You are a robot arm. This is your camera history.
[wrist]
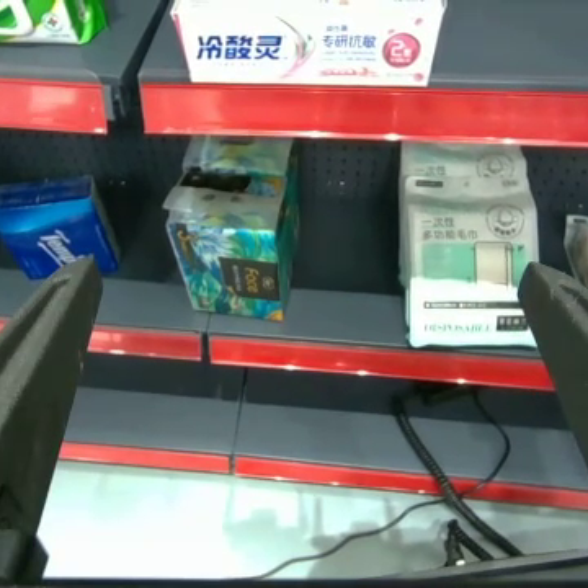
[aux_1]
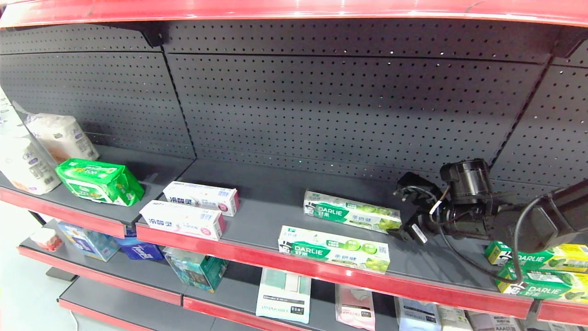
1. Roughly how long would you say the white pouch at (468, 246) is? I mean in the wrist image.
23.9 centimeters.
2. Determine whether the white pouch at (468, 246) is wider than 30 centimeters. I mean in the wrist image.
Nope.
